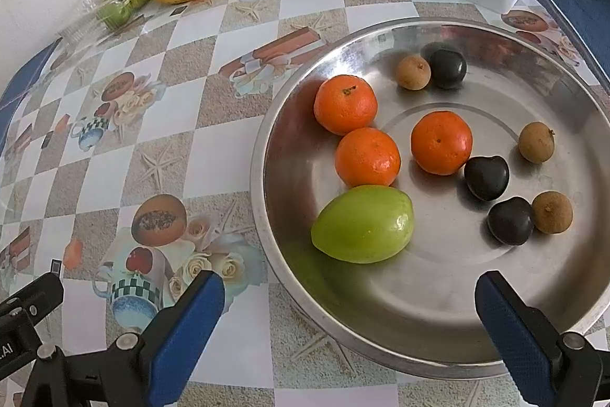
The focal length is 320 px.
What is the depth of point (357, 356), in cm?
15.2
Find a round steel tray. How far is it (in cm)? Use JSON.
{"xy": [405, 310], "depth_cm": 15.9}
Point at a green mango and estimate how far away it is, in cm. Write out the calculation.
Location: (368, 225)
Edge pixels: (314, 224), (413, 224)
Size in pixels = 413 - 314 = 99 px
Physical size ≈ 5.0 cm
Depth = focal length × physical size / size in pixels = 320 × 5.0 / 99 = 16.2 cm
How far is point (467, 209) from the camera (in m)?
0.18
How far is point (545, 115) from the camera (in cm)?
19.8
